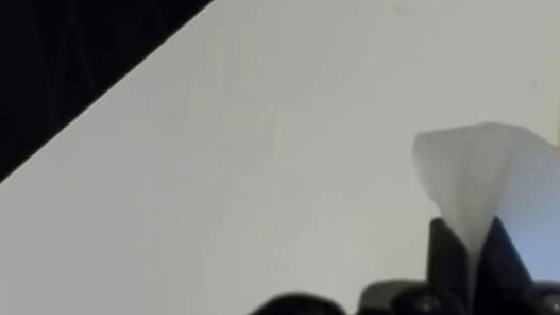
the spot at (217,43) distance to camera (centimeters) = 34
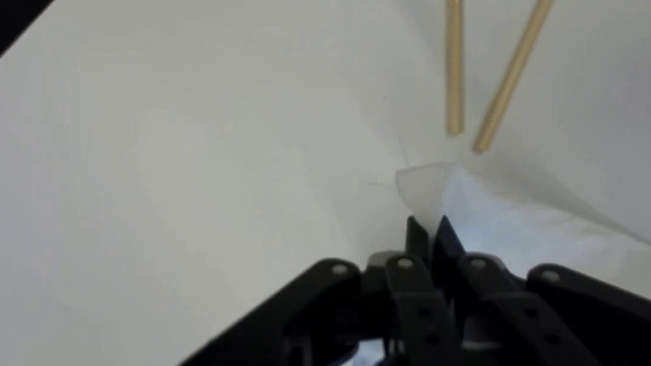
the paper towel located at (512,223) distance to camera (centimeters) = 20
